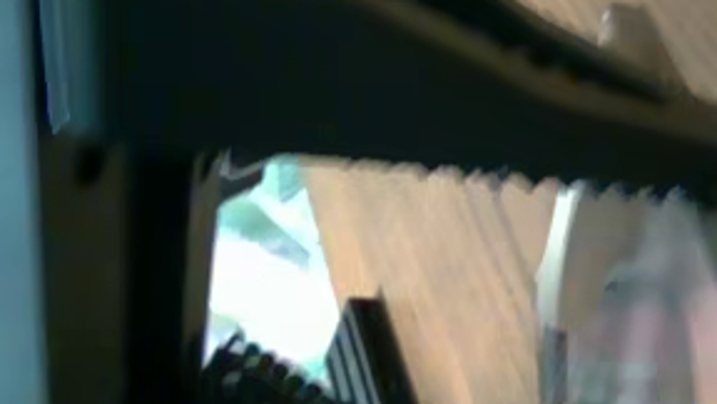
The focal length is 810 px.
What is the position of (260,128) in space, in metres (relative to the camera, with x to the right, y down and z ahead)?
(-0.008, -0.006, 0.070)

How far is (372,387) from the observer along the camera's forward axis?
1.574 feet

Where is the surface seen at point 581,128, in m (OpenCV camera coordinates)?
(0.021, -0.007, 0.074)

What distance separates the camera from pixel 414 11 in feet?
0.237

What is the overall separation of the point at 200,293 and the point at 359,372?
0.375 meters

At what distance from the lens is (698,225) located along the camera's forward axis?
84 millimetres

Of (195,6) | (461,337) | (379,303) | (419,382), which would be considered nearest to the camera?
(195,6)

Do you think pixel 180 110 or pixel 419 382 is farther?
pixel 419 382

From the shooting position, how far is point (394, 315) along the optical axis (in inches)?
20.07

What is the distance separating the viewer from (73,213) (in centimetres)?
7.8

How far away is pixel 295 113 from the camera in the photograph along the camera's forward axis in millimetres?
69

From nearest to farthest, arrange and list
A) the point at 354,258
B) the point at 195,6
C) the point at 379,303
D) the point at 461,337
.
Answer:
1. the point at 195,6
2. the point at 461,337
3. the point at 379,303
4. the point at 354,258

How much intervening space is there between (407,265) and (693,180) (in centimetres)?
41.7

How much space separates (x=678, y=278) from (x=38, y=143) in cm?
6.6

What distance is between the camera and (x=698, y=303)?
0.082 metres

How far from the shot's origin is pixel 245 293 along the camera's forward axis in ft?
3.463

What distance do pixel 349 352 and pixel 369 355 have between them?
0.080 ft

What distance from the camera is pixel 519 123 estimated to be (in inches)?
2.87

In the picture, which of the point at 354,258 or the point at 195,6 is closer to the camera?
the point at 195,6

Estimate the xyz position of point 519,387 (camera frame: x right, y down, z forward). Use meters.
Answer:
(0.074, 0.086, 0.362)

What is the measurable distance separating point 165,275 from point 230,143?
6.3cm

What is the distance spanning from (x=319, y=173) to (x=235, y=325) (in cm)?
45.2

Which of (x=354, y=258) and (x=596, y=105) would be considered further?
(x=354, y=258)
